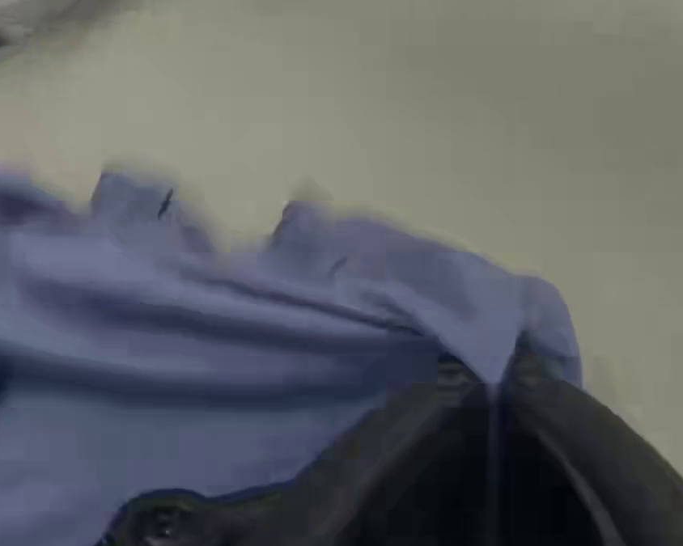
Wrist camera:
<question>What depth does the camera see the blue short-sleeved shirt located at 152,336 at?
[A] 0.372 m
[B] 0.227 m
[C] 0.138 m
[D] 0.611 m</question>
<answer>B</answer>
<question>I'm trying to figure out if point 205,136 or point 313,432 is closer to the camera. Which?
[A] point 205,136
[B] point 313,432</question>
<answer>B</answer>
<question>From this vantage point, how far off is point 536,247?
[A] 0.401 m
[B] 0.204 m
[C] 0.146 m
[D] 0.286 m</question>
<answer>D</answer>
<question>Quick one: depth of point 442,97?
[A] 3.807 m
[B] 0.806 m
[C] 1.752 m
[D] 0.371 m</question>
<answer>D</answer>
